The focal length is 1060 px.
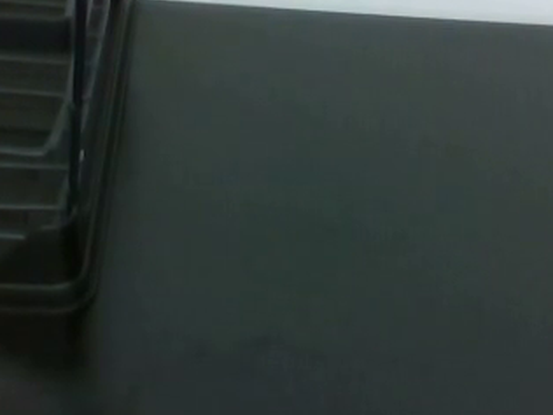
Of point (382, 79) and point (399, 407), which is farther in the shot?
point (382, 79)

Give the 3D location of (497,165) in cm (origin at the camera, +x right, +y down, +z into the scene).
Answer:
(10.2, -1.9, 49.3)

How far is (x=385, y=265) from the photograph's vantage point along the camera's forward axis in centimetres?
43.1

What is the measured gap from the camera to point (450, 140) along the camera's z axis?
1.656ft

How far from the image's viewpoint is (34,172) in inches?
17.57

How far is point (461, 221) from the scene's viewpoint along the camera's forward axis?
458 millimetres

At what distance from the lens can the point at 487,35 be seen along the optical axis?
58.6 centimetres

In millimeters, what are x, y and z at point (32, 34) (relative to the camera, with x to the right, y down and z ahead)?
(-75, -53, 326)

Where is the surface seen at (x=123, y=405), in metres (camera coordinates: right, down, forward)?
(-0.052, 0.068, 0.360)

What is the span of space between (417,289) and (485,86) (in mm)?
163

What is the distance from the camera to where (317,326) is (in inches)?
15.73

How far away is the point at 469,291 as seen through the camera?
42.5cm

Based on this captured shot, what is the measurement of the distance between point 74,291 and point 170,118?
12.8 centimetres

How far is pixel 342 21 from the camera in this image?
0.58 m

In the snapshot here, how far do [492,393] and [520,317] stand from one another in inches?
1.72

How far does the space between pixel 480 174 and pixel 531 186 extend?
23mm

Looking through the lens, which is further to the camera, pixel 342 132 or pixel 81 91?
pixel 342 132

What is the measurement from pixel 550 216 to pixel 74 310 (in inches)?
8.38

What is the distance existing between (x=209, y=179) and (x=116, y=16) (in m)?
0.12

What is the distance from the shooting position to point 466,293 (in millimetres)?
424
